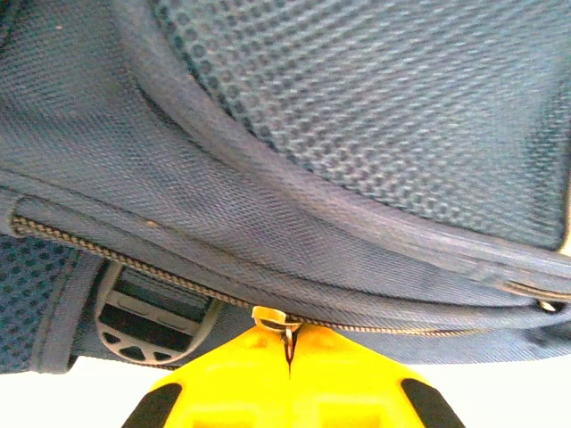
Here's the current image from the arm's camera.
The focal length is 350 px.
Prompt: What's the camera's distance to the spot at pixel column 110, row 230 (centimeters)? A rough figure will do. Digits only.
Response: 7

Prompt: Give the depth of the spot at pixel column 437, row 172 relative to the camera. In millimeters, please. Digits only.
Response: 69

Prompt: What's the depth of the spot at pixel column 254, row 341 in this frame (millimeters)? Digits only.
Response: 80

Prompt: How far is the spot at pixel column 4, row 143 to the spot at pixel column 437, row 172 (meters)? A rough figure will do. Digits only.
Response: 0.08

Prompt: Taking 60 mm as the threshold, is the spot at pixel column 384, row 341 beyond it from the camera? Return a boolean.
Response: True

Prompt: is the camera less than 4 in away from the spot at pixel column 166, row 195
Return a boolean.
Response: True

